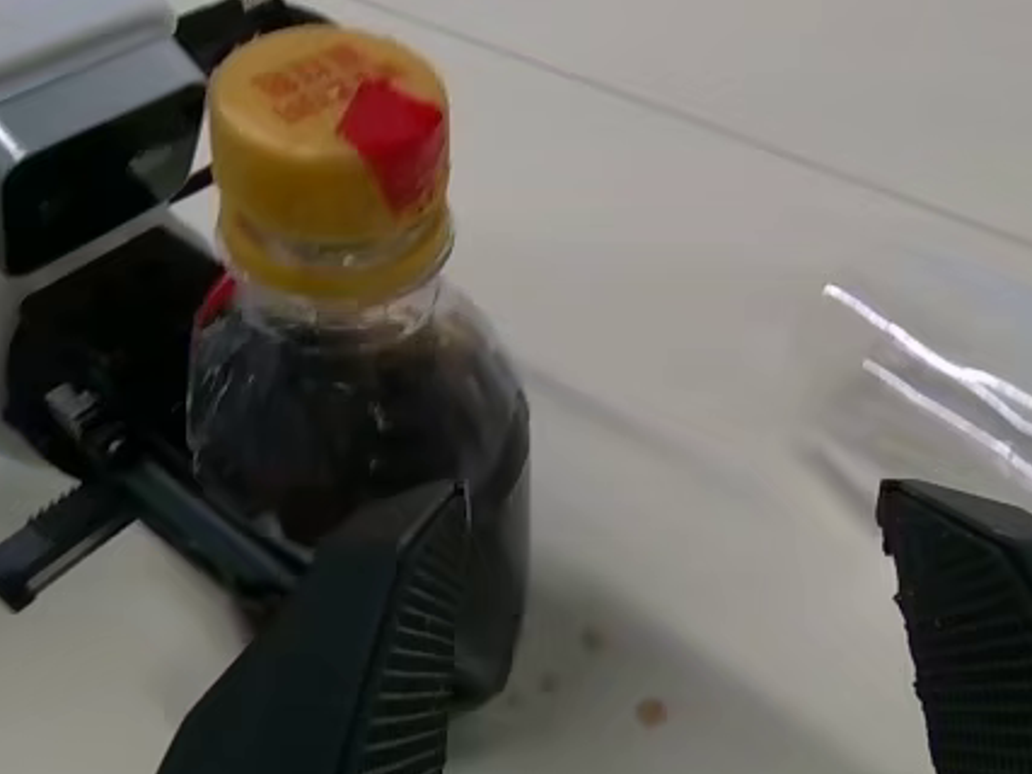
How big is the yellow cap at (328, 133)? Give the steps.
Actual size ~ 3.5 cm
Opposite edges: (326, 25), (332, 296)
Size in pixels = sqrt((332 - 326)**2 + (296 - 25)**2) = 271 px
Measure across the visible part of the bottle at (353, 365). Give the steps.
Actual size ~ 5.1 cm
Opposite edges: (192, 365), (508, 365)
Size in pixels = 508 - 192 = 316 px
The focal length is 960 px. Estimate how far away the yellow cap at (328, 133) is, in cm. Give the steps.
Distance from the camera = focal length * actual size / size in pixels = 960 * 3.5 / 271 = 12.4 cm
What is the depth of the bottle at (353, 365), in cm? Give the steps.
Distance from the camera = focal length * actual size / size in pixels = 960 * 5.1 / 316 = 15.5 cm
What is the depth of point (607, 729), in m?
0.228
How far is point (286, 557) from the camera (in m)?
0.161
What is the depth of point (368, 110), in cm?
11.5
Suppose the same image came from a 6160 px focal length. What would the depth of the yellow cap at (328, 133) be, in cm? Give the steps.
Distance from the camera = focal length * actual size / size in pixels = 6160 * 3.5 / 271 = 79.6 cm
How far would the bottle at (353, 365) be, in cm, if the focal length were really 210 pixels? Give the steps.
Distance from the camera = focal length * actual size / size in pixels = 210 * 5.1 / 316 = 3.4 cm
